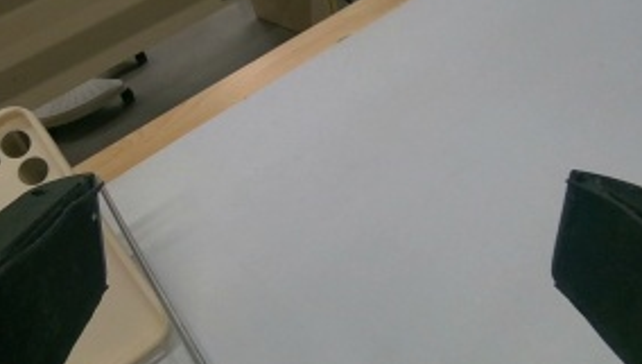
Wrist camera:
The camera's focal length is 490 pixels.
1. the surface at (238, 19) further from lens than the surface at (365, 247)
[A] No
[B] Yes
B
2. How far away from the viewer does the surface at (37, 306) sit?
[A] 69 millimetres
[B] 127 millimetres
A
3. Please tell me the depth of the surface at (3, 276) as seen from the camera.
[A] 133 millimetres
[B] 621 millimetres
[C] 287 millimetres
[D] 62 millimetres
D
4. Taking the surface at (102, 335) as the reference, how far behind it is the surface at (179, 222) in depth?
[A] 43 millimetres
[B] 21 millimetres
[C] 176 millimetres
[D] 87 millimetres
D
